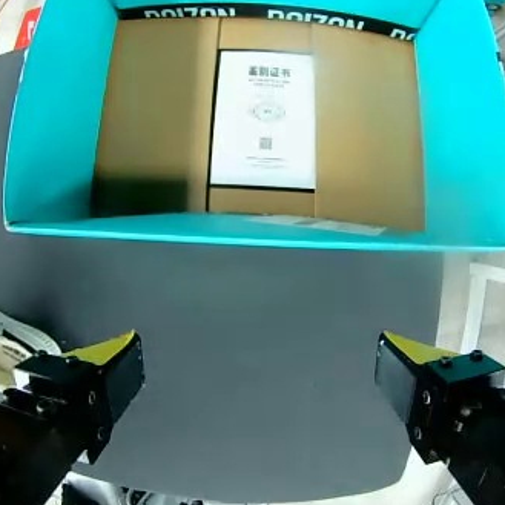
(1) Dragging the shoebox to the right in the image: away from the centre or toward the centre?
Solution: away from the centre
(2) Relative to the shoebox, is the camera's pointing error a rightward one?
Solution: no
